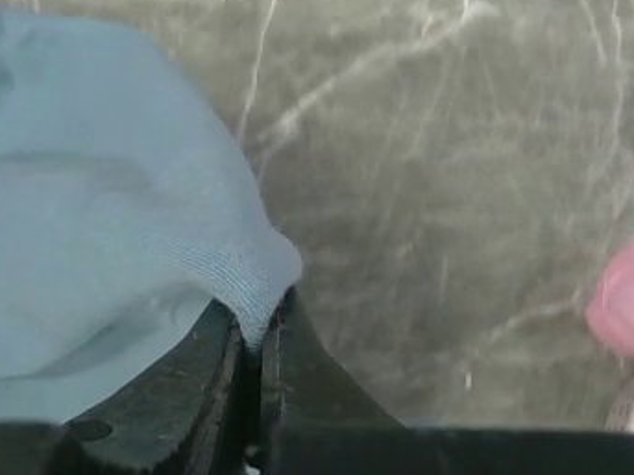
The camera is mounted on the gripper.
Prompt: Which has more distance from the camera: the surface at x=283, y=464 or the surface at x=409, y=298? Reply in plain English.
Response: My answer is the surface at x=409, y=298.

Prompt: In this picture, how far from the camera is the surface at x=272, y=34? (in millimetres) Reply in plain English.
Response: The surface at x=272, y=34 sits about 450 mm away.

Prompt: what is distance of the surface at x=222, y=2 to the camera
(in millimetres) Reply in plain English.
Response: Maybe 451 mm.

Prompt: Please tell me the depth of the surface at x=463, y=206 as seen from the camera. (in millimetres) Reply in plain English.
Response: Its depth is about 443 mm.

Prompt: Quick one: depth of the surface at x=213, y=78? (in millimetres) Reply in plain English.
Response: The surface at x=213, y=78 sits about 446 mm away.

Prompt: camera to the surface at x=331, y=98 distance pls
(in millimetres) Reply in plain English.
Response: I'd estimate 447 mm.

